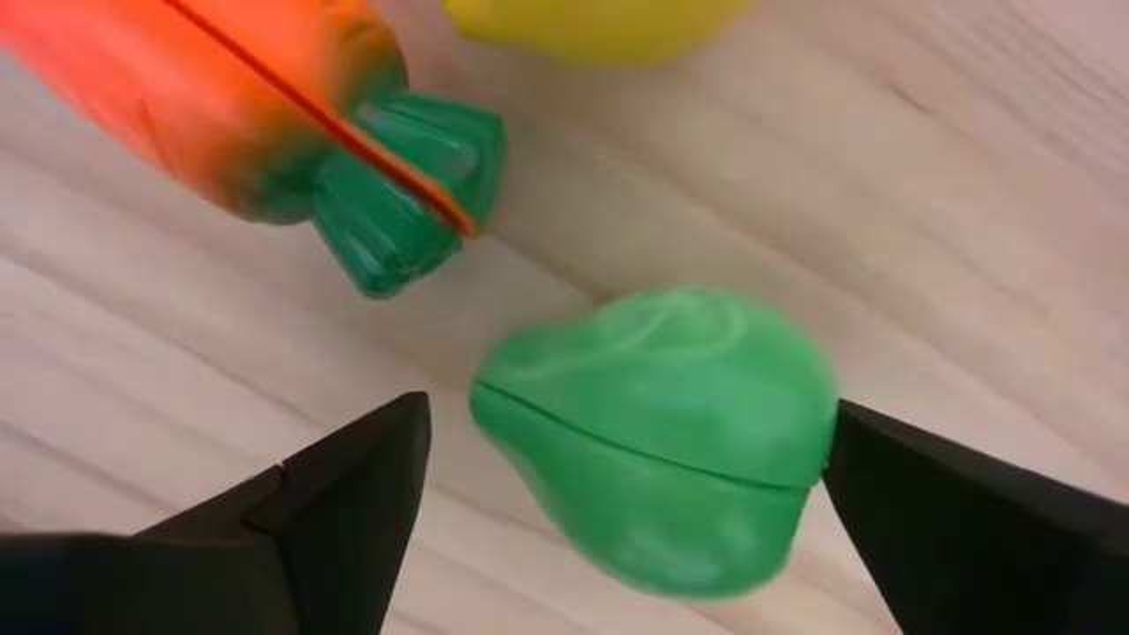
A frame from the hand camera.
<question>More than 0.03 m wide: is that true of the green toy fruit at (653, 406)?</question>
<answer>Yes.</answer>
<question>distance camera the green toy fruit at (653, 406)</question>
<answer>Approx. 0.076 m.</answer>
